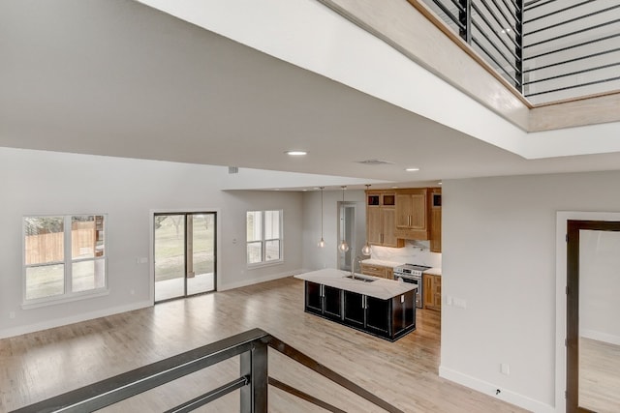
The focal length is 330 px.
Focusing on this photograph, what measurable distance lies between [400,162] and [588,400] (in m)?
3.45

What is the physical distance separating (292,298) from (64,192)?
547 cm

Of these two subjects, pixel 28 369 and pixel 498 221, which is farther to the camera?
pixel 28 369

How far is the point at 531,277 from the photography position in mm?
3873

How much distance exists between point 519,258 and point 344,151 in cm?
309

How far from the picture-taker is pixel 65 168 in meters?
6.70

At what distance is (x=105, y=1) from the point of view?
20.4 inches

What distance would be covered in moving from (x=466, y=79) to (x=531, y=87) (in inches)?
210

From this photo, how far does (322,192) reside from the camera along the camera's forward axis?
1063 cm

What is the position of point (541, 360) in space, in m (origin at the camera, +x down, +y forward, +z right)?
(1.76, 3.81, 2.63)

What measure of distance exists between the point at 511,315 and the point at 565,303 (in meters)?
0.58

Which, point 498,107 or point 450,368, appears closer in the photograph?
point 498,107

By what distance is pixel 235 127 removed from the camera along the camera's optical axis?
146 centimetres

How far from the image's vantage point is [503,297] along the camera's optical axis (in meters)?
4.06

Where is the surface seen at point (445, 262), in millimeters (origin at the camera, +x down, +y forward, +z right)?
(774, 4605, 1862)

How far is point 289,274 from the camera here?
10.9 metres

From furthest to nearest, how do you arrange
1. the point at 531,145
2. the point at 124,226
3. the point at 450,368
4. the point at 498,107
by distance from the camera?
1. the point at 124,226
2. the point at 450,368
3. the point at 531,145
4. the point at 498,107

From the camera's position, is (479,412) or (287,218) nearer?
(479,412)

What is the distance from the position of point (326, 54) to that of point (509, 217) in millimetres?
3992

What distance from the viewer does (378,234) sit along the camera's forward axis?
878 centimetres

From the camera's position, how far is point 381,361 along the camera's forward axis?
5.14 m

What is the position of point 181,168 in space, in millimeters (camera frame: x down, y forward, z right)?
(-940, 8312, -3192)

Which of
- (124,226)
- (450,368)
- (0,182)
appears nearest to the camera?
(450,368)
